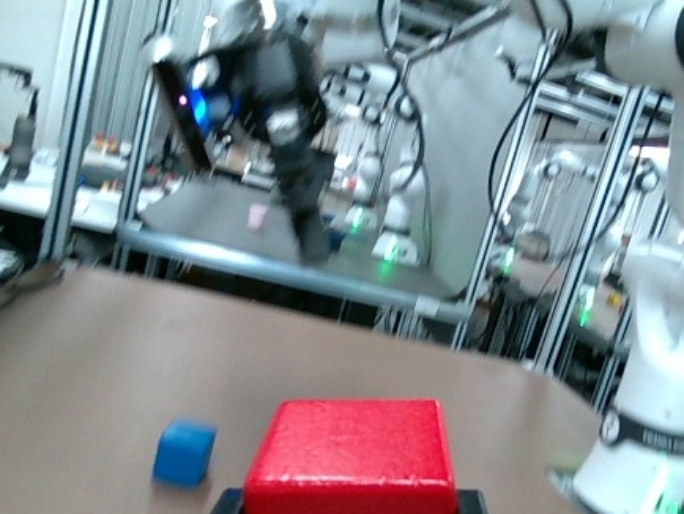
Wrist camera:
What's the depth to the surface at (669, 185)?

74.3 cm

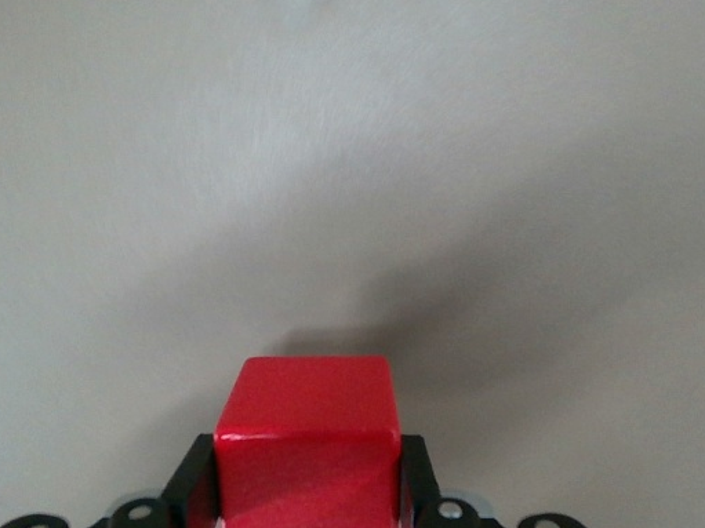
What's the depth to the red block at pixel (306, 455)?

13.8 cm

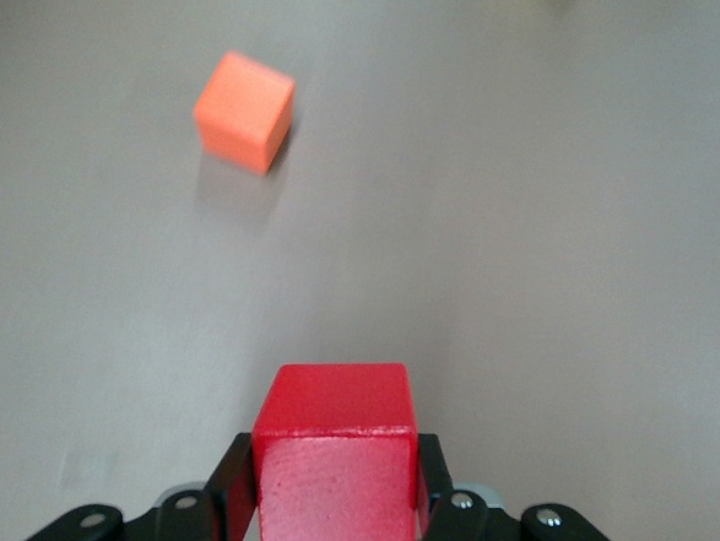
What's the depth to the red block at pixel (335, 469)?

13.7 cm

